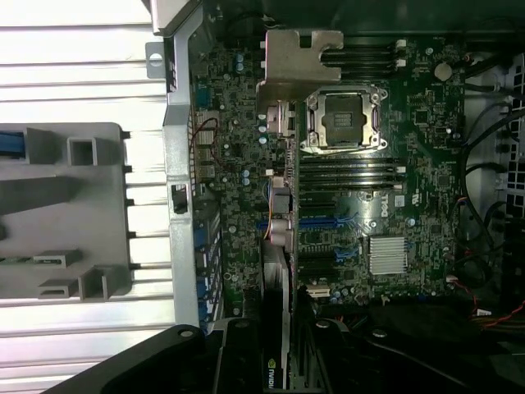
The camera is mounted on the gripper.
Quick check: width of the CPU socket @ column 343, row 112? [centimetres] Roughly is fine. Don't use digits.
eight centimetres

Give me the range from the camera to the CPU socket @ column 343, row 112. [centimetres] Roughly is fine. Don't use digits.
thirty-six centimetres

